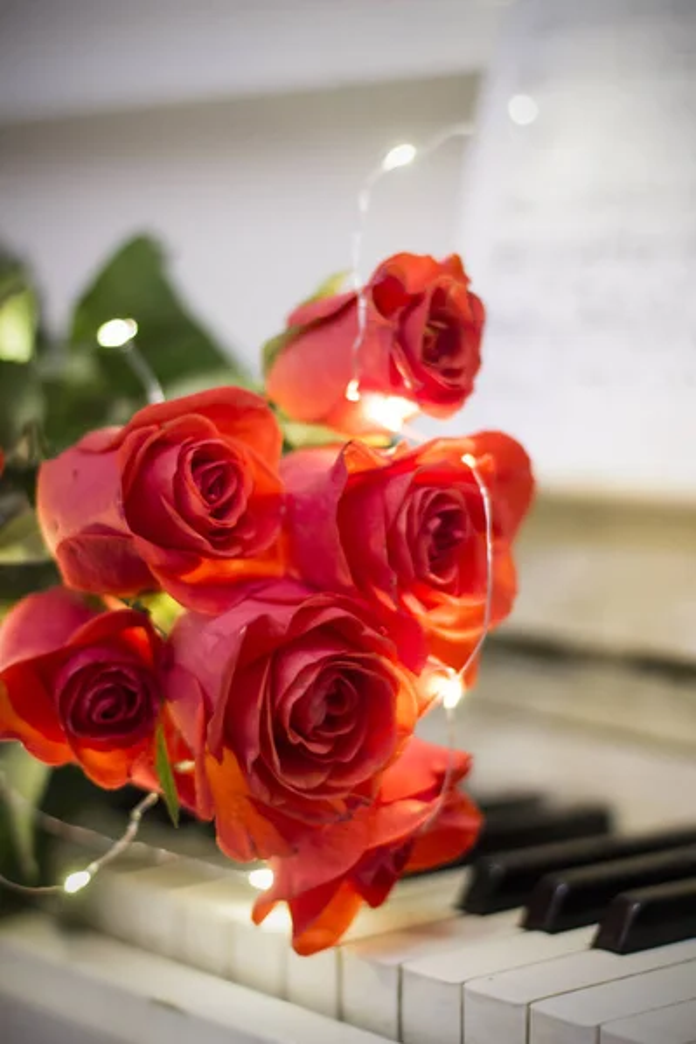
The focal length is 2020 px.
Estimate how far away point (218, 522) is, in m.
0.493
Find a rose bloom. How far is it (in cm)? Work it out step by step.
Position in the image: (289, 710)
Edge pixels: (230, 856), (334, 595)
Size in pixels = sqrt((334 - 230)^2 + (856 - 595)^2) = 281 px
Physical size ≈ 6.9 cm
Depth = focal length * physical size / size in pixels = 2020 * 6.9 / 281 = 49.6 cm
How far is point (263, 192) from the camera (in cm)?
81.0
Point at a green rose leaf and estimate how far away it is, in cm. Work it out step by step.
Position in the image: (166, 776)
Edge pixels: (157, 726), (176, 825)
Size in pixels = sqrt((176 - 157)^2 + (825 - 726)^2) = 101 px
Physical size ≈ 2.6 cm
Depth = focal length * physical size / size in pixels = 2020 * 2.6 / 101 = 52.0 cm
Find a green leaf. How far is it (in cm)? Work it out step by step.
Position in the image: (153, 321)
Edge pixels: (100, 272), (194, 374)
Size in pixels = sqrt((194 - 100)^2 + (374 - 272)^2) = 139 px
Physical size ≈ 4.7 cm
Depth = focal length * physical size / size in pixels = 2020 * 4.7 / 139 = 68.3 cm
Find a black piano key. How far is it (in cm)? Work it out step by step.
Position in the image: (542, 827)
Edge pixels: (479, 839), (609, 815)
Size in pixels = sqrt((609 - 479)^2 + (839 - 815)^2) = 132 px
Physical size ≈ 4.2 cm
Depth = focal length * physical size / size in pixels = 2020 * 4.2 / 132 = 64.3 cm
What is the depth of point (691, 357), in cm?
64.6
